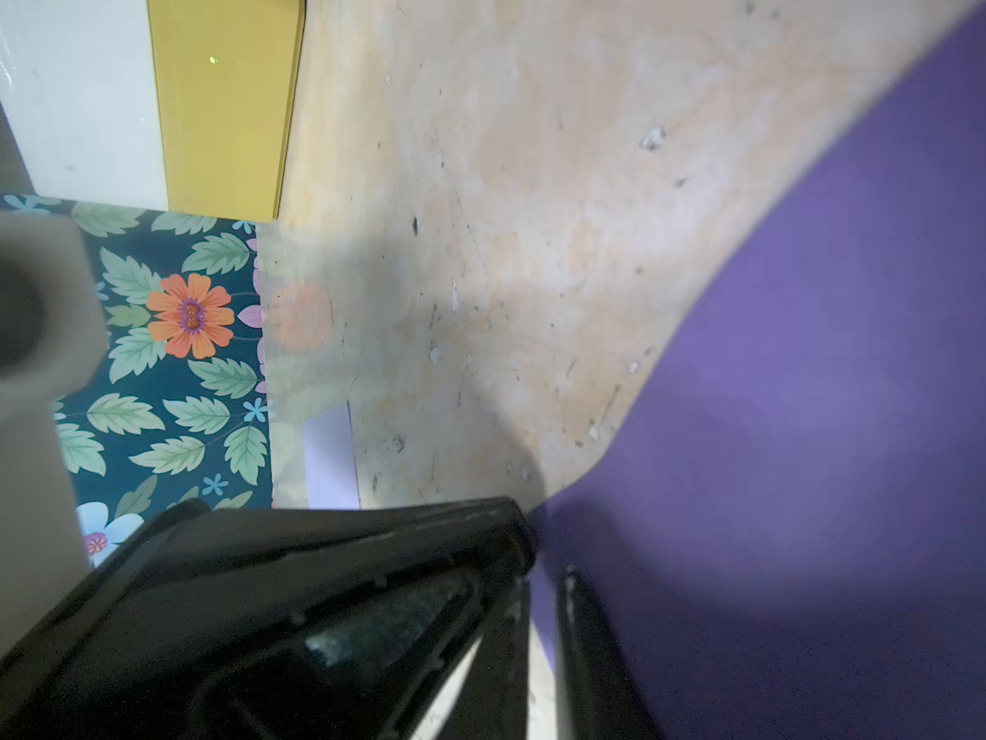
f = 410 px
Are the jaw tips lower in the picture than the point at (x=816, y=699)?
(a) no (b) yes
(a)
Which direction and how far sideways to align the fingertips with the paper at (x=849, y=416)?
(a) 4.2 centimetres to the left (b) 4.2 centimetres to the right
(b)
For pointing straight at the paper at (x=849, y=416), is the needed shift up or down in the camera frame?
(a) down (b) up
(b)
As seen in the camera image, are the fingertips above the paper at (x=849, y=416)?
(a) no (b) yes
(a)
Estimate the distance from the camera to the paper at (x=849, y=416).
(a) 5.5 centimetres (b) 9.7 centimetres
(a)
